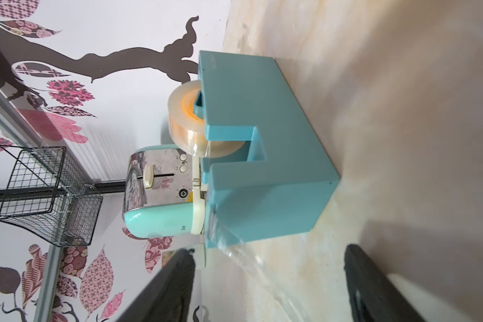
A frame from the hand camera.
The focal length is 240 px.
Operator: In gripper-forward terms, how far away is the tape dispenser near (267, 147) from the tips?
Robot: 3.7 centimeters along the approach axis.
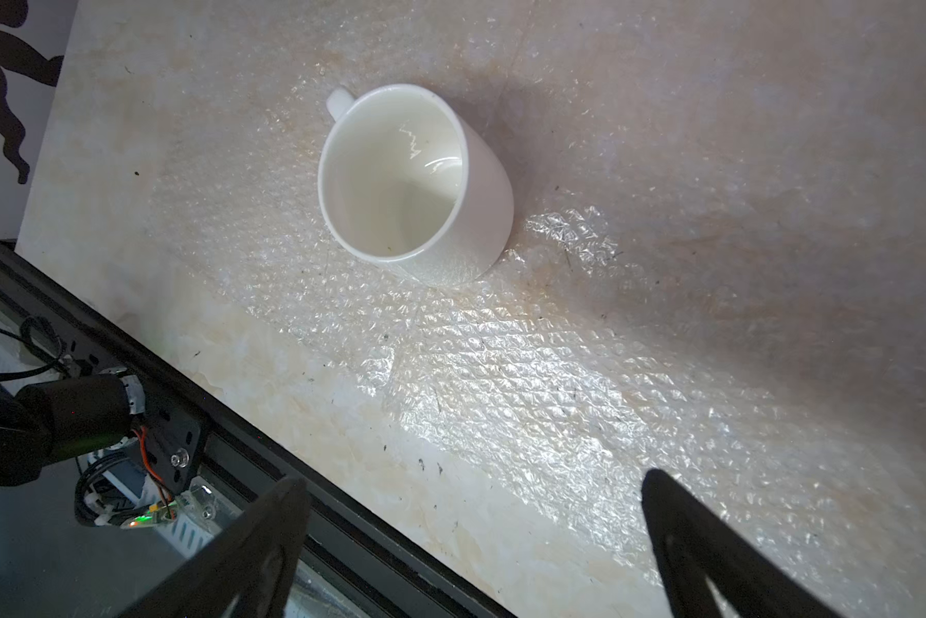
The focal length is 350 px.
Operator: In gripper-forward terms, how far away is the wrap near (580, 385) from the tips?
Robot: 11.4 centimeters along the approach axis.
